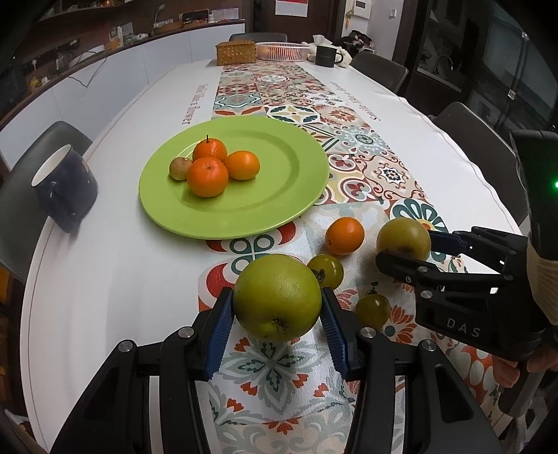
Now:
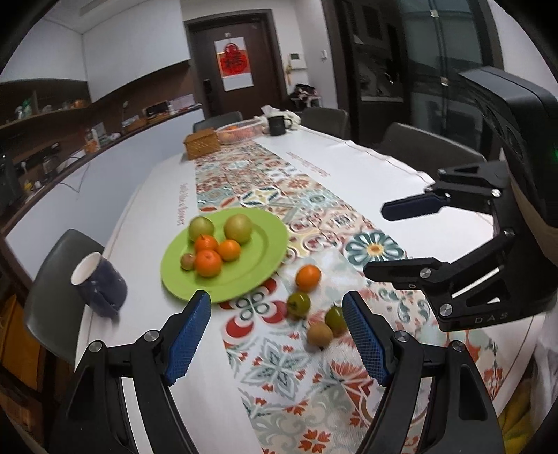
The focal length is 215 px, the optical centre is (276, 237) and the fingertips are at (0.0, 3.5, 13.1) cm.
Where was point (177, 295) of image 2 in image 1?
[152, 217]
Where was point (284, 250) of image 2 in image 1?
[322, 189]
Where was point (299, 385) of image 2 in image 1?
[294, 394]
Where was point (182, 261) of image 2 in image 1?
[172, 166]
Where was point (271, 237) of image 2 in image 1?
[303, 164]
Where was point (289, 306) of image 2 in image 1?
[312, 272]
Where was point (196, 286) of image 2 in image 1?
[183, 207]
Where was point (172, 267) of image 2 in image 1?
[158, 176]
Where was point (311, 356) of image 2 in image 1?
[322, 356]
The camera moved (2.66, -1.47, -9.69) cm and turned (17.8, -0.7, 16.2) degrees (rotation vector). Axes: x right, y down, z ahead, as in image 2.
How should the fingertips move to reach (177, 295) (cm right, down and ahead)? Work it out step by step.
Same point in image 1: (152, 217)
Lens distortion: too large to triangulate
Estimated depth ≈ 27.0 cm
Right of the camera ≈ -13.9 cm
Down from the camera ≈ 8.1 cm
Offset = (right, down, depth) - fingertips = (-13.9, 8.1, 27.0) - (0.0, 3.5, 13.1) = (-13.9, 4.6, 13.9) cm
Would closing now pinch that exact spot? no
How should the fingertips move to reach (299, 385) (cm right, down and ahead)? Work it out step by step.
Same point in image 1: (294, 394)
Lens distortion: large, but it mostly cancels out here
Without the rotation = (294, 394) rotated by (-17.8, 0.7, -16.2) degrees = (374, 514)
Disparity in y = 514 - 385 = 129 px
Pixels from centre = 514 - 237 = 277 px
Depth = (focal length · move down - pixels from centre · move ahead) / disparity = (215 · (-1.47) - 277 · (-9.69)) / 129 = (-316.05 - (-2684.13)) / 129 = 2368.08 / 129 = 18.4 cm
Right of the camera ≈ 2.3 cm
Down from the camera ≈ 15.4 cm
Offset = (right, down, depth) - fingertips = (2.3, 15.4, 18.4) - (0.0, 3.5, 13.1) = (2.3, 11.9, 5.3) cm
Would closing now pinch that exact spot? no
